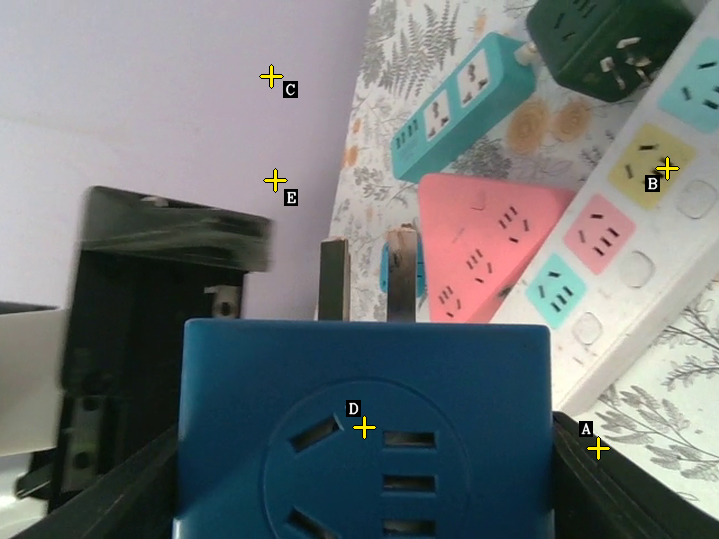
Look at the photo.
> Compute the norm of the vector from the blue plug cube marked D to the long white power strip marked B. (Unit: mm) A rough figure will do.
226 mm.
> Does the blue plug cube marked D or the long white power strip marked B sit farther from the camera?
The long white power strip.
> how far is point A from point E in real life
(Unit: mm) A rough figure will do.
664 mm.
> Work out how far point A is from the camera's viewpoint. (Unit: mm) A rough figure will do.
75 mm.
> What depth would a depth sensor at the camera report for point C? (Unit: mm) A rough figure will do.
663 mm.
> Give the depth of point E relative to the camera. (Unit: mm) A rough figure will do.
700 mm.
